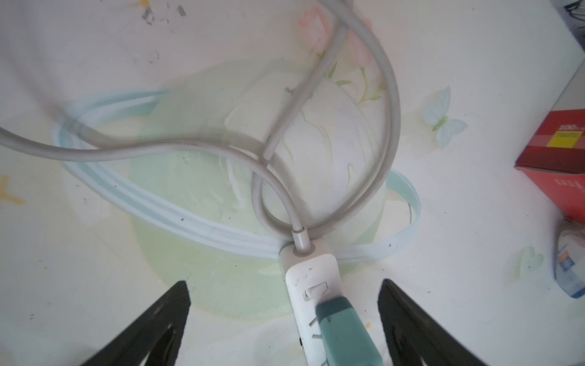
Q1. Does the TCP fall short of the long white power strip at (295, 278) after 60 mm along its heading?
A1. no

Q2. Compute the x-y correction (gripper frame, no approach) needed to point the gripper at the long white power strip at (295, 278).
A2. right 7 mm, then down 39 mm

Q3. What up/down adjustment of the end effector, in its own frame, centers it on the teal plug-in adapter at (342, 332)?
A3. down 53 mm

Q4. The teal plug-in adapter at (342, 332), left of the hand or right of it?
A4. right

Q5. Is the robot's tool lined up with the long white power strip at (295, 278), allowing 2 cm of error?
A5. no

